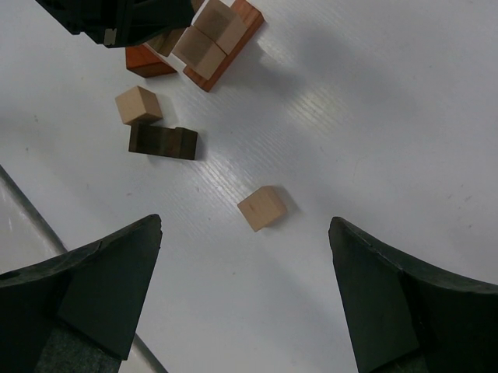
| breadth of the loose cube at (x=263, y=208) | 3 centimeters |
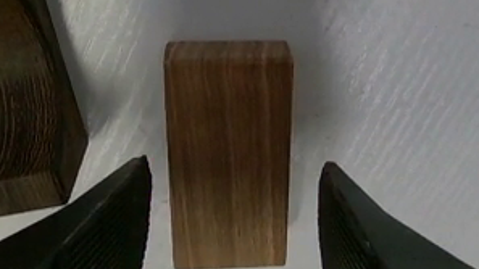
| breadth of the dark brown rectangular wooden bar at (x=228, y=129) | 3 centimeters |
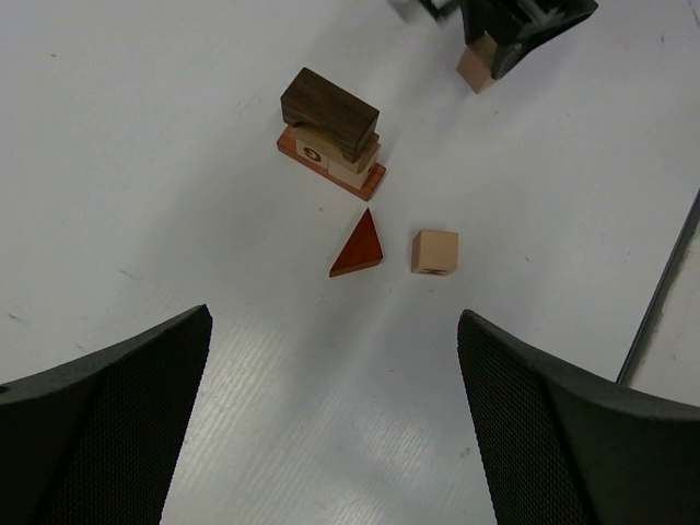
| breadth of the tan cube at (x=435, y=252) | 4 centimeters |
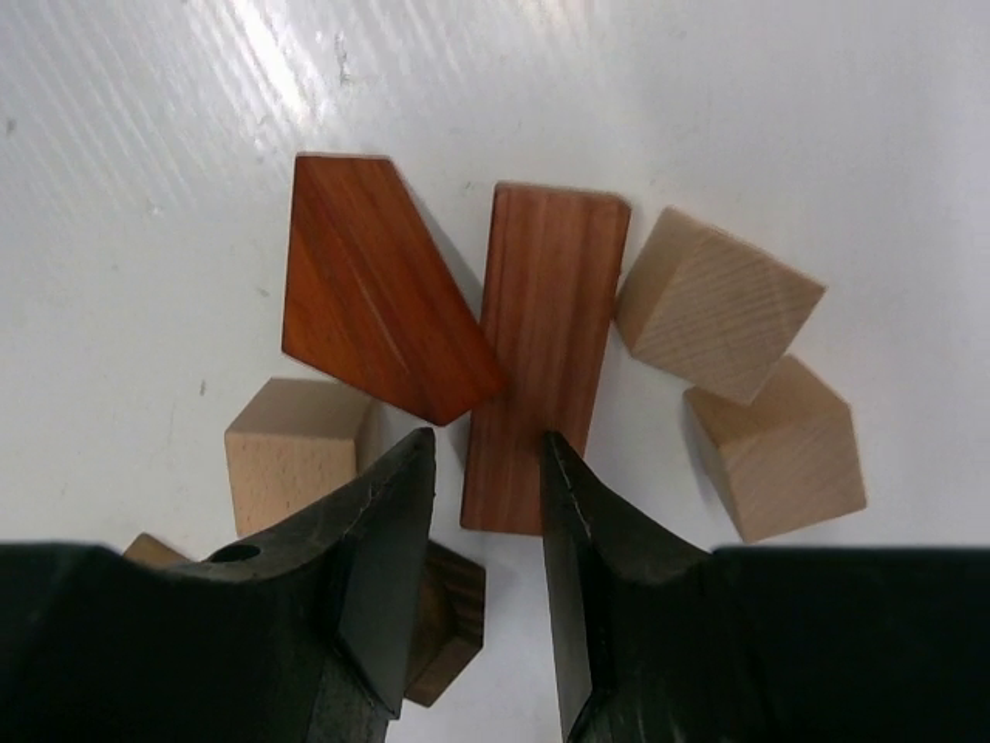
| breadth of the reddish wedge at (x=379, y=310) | 4 centimeters |
